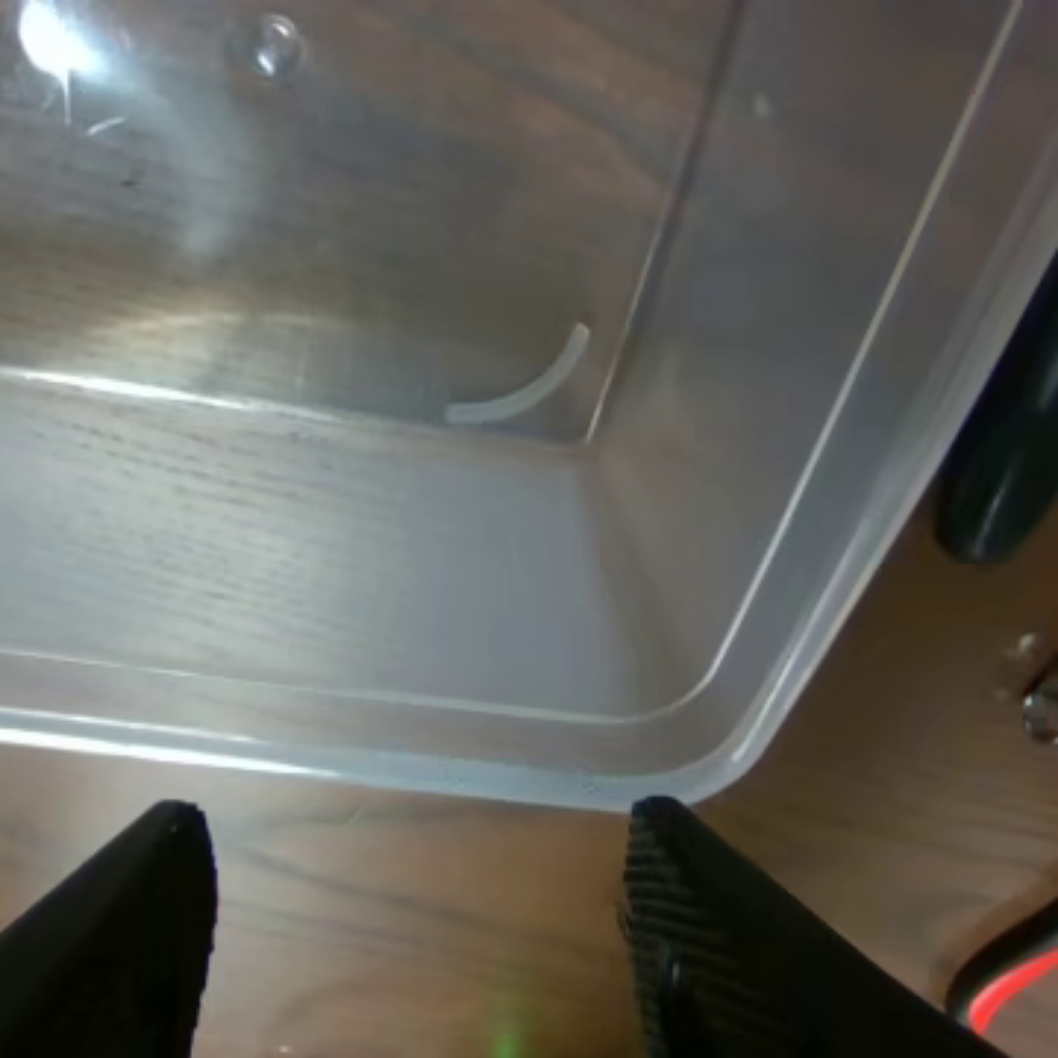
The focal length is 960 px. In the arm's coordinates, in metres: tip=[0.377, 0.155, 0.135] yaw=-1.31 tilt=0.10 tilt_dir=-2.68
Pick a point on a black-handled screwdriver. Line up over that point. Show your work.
Black-handled screwdriver: at (1009, 459)
Going straight down, the gripper lands at: (394, 358)
Offset right in the image: about 0.140 m
Offset up in the image: about -0.017 m
Image right, in the arm's axes = (cos(yaw), sin(yaw)) = (cos(-1.31), sin(-1.31)) = (0.258, -0.966)
Image up, in the arm's axes = (-sin(yaw), cos(yaw)) = (0.966, 0.258)
Move = offset right * image right + offset up * image up = 0.140 * (0.258, -0.966) + (-0.017) * (0.966, 0.258) = (0.020, -0.140) m
New position = tip + move = (0.377, 0.155) + (0.020, -0.140) = (0.397, 0.015) m
Distance to move = sqrt(0.020^2 + (-0.140)^2) = 0.141 m
Lined up before the move (within 0.02 m)? 0.141 >= 0.02, so no
